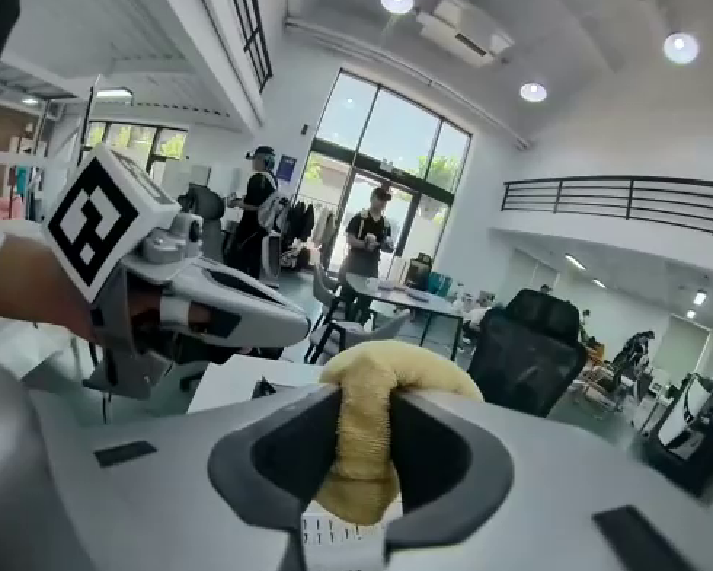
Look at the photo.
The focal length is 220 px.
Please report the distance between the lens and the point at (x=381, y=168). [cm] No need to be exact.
The depth of the point at (x=381, y=168) is 422 cm.
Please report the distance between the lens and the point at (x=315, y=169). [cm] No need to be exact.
The depth of the point at (x=315, y=169) is 400 cm.
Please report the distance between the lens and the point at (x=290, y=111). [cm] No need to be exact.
The depth of the point at (x=290, y=111) is 342 cm.
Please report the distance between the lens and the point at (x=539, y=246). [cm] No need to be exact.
The depth of the point at (x=539, y=246) is 439 cm.
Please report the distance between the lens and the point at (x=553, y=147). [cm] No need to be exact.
The depth of the point at (x=553, y=147) is 326 cm.
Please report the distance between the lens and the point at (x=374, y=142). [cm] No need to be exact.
The depth of the point at (x=374, y=142) is 404 cm.
